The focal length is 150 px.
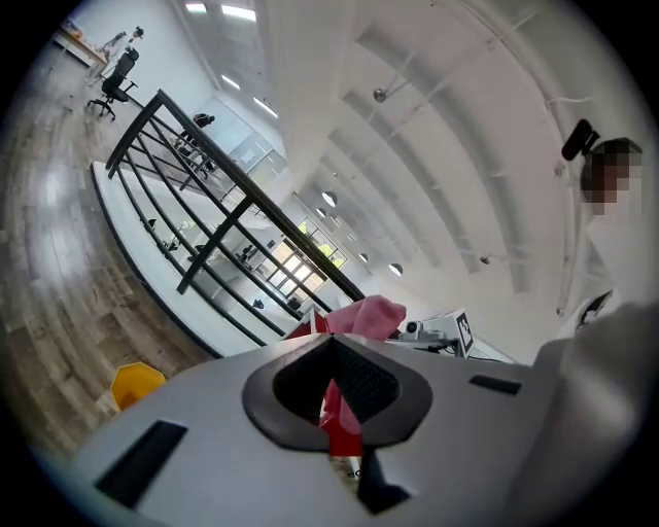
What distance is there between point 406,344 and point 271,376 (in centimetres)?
19.7

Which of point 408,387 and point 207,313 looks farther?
point 207,313

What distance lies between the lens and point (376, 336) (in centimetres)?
12.7

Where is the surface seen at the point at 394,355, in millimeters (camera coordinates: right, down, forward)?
(33, 50, 68)

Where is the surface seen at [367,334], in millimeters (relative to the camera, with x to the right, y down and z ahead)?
(34, 68, 130)

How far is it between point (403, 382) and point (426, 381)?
1.1cm

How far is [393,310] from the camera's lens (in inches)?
5.37

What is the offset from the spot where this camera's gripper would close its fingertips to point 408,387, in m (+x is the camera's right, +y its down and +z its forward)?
(0.024, 0.000, -0.061)

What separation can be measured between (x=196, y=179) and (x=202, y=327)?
3.185 feet

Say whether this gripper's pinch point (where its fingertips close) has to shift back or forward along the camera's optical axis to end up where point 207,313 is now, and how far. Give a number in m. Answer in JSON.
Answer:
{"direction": "forward", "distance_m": 0.825}

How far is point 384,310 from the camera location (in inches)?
5.40

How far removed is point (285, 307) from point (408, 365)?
99.7cm

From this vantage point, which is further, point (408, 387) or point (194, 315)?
point (194, 315)

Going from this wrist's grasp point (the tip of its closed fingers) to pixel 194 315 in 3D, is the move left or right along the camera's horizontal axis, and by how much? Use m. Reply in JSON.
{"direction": "left", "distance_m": 0.928}

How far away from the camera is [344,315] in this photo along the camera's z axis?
0.156m

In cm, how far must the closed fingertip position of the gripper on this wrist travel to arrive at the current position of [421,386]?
6.9

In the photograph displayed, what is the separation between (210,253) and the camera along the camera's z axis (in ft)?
2.750

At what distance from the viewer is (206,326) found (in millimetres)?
852

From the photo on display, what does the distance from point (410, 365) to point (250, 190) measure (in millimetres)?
984

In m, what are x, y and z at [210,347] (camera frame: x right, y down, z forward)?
(-0.773, 0.581, 0.782)

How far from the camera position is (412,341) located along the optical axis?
0.628ft

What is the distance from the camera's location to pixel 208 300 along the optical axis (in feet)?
2.865

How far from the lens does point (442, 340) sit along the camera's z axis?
16.2 centimetres

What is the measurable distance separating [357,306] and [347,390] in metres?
0.084
